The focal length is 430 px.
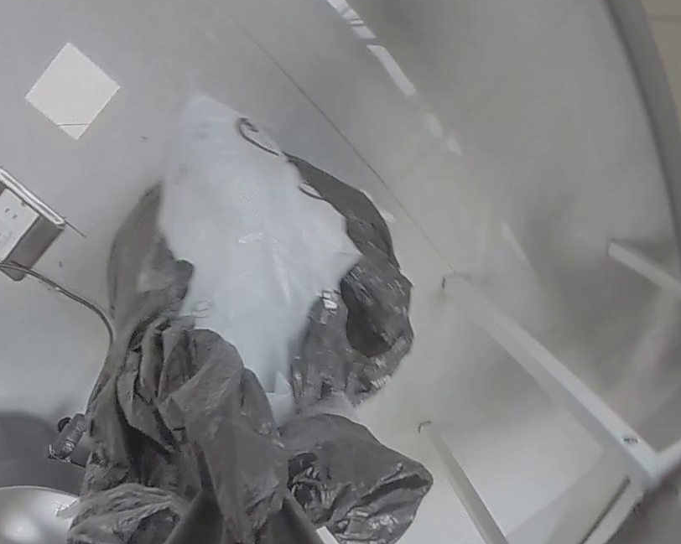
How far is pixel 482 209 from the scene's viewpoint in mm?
659

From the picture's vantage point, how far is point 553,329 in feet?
2.792

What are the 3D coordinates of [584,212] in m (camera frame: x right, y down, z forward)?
(0.433, -0.100, 0.735)

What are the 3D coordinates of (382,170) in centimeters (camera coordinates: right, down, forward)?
(5.7, -13.4, 57.5)

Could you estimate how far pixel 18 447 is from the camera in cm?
46.5

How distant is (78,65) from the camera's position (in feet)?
1.270

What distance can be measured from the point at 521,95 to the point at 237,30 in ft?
1.328

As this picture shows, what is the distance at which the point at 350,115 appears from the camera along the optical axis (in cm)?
52.5

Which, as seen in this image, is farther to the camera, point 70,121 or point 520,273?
point 520,273

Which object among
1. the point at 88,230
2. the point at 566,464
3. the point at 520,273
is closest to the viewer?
the point at 88,230

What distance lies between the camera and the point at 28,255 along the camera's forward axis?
1.493ft

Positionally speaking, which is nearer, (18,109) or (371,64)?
(18,109)

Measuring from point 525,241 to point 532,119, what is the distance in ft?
0.661

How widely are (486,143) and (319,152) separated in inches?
9.88

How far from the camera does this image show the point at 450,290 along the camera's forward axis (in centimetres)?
68.2

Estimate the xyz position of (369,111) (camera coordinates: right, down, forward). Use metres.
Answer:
(0.041, -0.200, 0.531)

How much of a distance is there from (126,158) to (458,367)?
0.665m

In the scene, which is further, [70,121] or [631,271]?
[631,271]

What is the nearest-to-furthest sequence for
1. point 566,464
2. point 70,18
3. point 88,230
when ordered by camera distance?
1. point 70,18
2. point 88,230
3. point 566,464

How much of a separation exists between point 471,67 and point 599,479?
0.511 metres

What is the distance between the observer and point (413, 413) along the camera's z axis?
0.831 metres

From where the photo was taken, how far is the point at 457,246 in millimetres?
676

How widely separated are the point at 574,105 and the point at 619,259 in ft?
1.049
